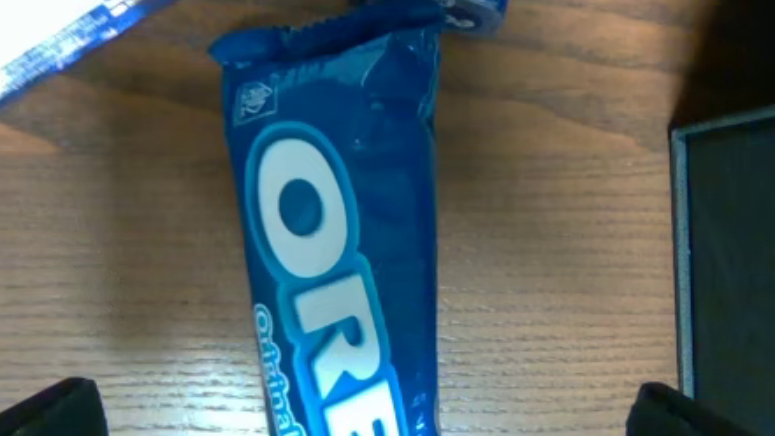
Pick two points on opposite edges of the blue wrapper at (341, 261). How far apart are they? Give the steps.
Physical size ≈ 4.1 cm
Edge pixels: (248, 264), (434, 260)
Apparent size = √((434 - 248)² + (264 - 260)²) = 186 px
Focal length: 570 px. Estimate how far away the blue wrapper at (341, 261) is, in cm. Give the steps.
Depth = focal length × physical size / apparent size = 570 × 4.1 / 186 = 12.6 cm
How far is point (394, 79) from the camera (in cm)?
11.9
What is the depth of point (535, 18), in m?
0.160
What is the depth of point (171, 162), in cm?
15.1
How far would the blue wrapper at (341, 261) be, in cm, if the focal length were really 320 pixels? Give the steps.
Depth = focal length × physical size / apparent size = 320 × 4.1 / 186 = 7.1 cm
